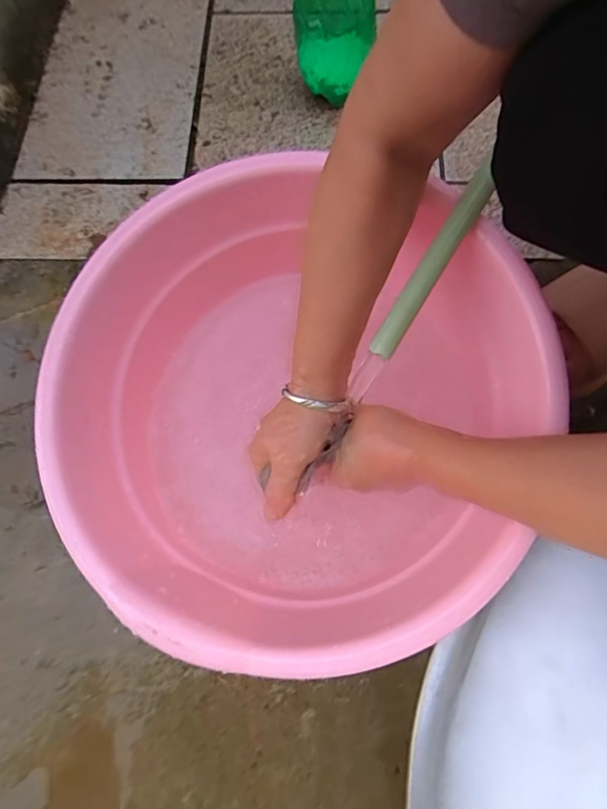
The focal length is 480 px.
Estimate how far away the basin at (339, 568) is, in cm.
39.8
